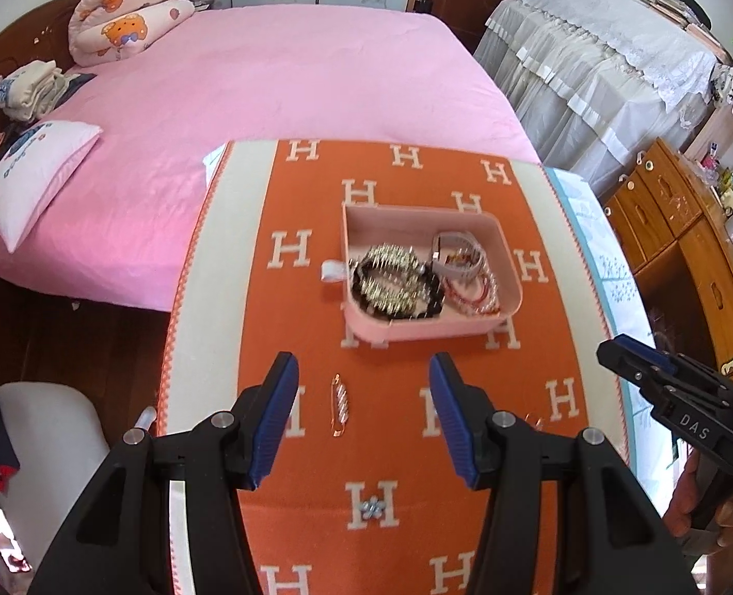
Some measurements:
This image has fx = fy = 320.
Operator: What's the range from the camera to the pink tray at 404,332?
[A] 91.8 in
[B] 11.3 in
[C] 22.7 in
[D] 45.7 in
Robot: B
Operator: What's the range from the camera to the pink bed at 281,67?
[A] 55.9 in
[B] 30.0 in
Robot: B
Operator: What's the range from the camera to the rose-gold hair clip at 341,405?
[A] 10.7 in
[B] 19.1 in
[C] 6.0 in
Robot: A
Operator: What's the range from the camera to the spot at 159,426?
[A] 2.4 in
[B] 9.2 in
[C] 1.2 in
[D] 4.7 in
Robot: B
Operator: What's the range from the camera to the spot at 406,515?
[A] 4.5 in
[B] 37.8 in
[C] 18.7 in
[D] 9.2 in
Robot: D
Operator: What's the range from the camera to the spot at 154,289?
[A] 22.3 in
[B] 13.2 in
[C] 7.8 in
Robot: A
